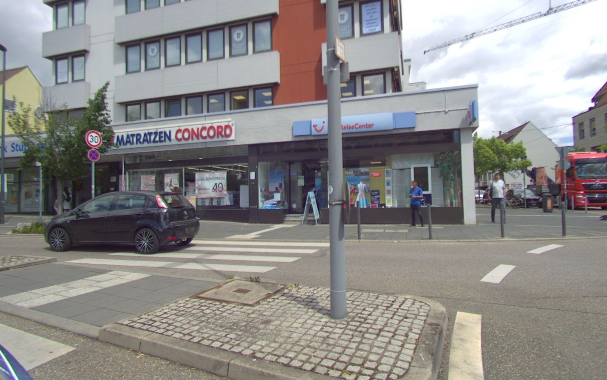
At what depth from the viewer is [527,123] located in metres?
71.0

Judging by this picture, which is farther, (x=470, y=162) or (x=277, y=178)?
(x=277, y=178)

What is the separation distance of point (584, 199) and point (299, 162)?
2015cm

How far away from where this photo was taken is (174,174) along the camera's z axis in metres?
20.8

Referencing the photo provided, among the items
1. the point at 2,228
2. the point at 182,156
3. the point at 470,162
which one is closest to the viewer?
the point at 470,162

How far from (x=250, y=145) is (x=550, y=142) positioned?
73.6 m

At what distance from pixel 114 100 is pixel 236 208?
11.0 m

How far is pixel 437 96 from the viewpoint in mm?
13753

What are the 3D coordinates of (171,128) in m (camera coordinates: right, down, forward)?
(-6.24, -2.82, 16.93)

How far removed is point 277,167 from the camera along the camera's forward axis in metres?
18.7

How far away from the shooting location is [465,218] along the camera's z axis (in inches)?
535

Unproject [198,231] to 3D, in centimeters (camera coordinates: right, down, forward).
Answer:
(-239, 91, 823)

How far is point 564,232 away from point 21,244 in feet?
53.1

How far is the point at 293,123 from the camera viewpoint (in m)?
15.3

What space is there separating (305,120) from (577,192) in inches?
800

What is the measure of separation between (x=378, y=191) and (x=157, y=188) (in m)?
12.8

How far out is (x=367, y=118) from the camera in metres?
14.4

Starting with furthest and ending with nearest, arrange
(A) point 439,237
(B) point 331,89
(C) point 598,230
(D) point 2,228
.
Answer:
(D) point 2,228 > (C) point 598,230 > (A) point 439,237 > (B) point 331,89

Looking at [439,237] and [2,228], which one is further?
[2,228]

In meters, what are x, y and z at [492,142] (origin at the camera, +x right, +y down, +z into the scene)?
(13.27, -3.25, 25.92)

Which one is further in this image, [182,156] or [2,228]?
[182,156]

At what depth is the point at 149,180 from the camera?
1792cm

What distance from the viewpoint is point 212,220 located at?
29.7ft
